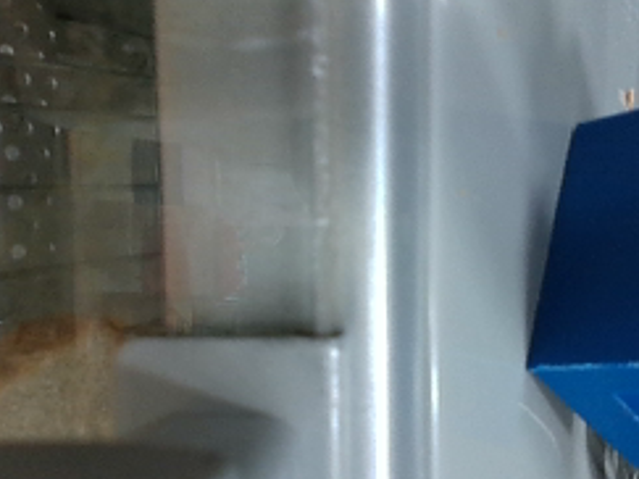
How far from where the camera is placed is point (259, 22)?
0.269 feet

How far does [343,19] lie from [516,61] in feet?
0.14

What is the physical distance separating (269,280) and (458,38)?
3.7 cm

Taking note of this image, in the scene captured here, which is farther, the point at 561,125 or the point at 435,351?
the point at 561,125

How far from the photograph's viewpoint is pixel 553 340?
0.12 m

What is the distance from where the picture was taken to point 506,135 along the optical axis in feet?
0.36

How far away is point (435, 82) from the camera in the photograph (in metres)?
0.09

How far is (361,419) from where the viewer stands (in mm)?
83

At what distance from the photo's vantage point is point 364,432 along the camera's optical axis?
0.274 feet

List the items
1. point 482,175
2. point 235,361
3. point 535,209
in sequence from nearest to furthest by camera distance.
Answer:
point 235,361
point 482,175
point 535,209

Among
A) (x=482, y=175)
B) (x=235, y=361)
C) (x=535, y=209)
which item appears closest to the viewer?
(x=235, y=361)

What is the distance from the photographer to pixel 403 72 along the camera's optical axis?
0.277ft

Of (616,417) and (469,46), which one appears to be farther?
(616,417)

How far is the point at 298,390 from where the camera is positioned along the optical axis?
8.2cm

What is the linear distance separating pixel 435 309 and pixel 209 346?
26 millimetres

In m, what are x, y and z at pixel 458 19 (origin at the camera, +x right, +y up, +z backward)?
(0.016, 0.026, -0.094)

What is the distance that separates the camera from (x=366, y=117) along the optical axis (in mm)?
81

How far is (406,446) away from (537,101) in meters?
0.06

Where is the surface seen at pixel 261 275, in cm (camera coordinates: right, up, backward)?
(-0.6, -0.4, -8.4)

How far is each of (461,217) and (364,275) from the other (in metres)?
0.02

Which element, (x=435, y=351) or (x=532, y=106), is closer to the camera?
(x=435, y=351)

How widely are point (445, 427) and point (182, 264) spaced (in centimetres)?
3.6

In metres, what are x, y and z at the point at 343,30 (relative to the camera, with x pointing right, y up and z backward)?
(0.002, 0.021, -0.080)
